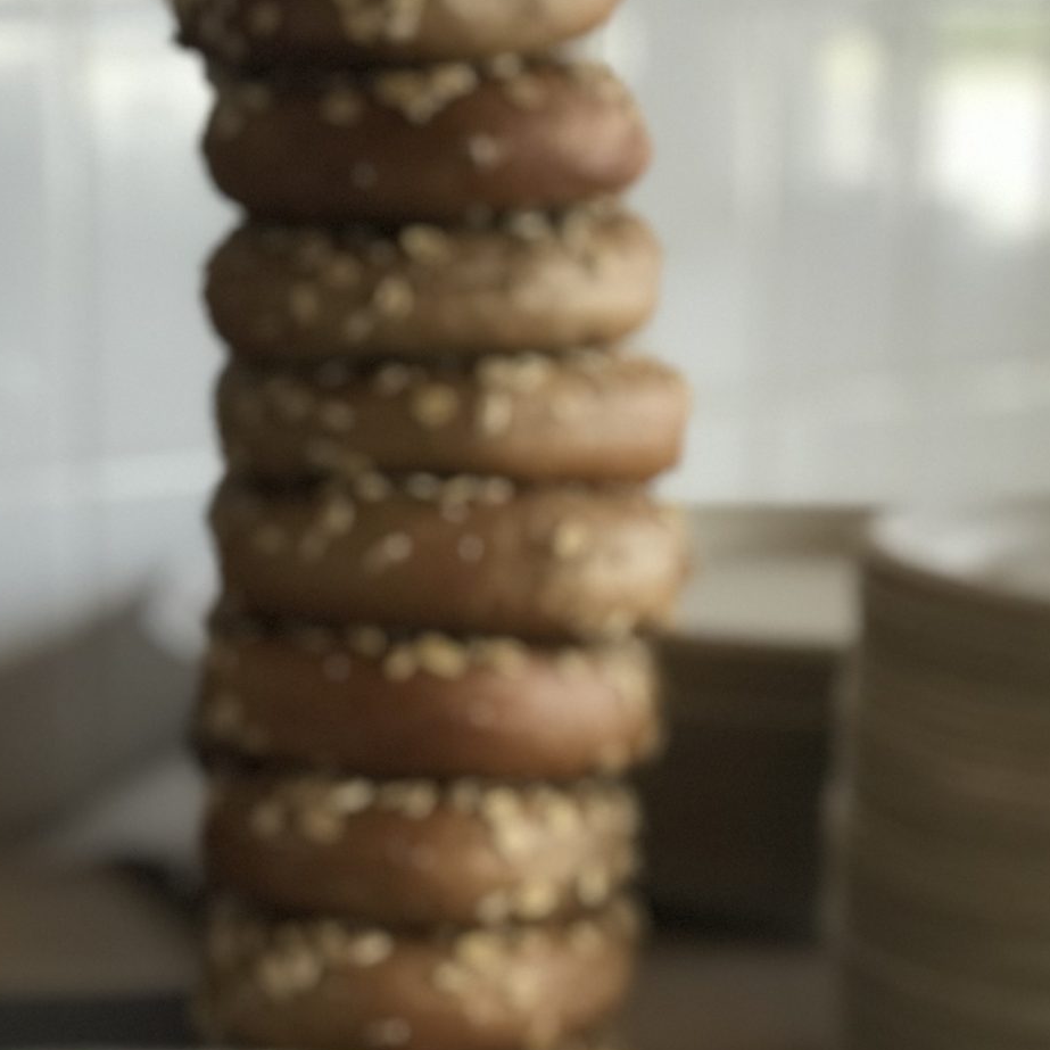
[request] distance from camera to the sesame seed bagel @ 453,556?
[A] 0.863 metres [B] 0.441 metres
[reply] A
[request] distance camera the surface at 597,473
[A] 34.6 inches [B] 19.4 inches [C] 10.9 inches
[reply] A
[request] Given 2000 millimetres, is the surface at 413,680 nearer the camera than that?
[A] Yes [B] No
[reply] A
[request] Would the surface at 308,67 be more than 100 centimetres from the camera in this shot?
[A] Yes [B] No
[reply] B
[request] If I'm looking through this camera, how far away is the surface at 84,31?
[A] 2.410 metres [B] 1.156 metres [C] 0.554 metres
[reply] B
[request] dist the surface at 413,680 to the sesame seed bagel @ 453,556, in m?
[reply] 0.031 metres
